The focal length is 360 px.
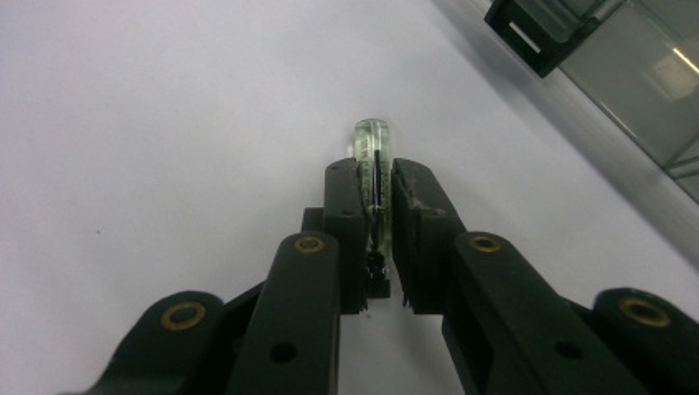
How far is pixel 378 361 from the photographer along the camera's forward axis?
0.333ft

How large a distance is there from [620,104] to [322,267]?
10.9 centimetres

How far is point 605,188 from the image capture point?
109 millimetres

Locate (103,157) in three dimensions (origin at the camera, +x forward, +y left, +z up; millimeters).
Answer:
(113, 78, 13)

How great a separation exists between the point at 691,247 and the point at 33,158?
20.3cm

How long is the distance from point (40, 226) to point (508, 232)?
143mm

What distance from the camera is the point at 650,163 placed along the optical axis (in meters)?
0.109

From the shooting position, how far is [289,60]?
11.8 cm

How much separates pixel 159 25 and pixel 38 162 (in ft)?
0.193

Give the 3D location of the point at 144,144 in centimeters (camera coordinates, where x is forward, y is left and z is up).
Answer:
(11.4, 6.5, 1.7)

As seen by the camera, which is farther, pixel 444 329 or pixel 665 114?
pixel 665 114

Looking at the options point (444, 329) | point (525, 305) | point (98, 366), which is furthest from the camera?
point (98, 366)

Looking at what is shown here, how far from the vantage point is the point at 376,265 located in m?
0.090

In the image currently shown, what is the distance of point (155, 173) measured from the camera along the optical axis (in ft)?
0.367

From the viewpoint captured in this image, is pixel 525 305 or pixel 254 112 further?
pixel 254 112

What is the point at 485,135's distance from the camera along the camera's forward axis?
4.43 inches

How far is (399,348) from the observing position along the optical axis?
102 mm

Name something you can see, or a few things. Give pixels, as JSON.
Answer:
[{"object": "small clear tube", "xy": [371, 137]}]
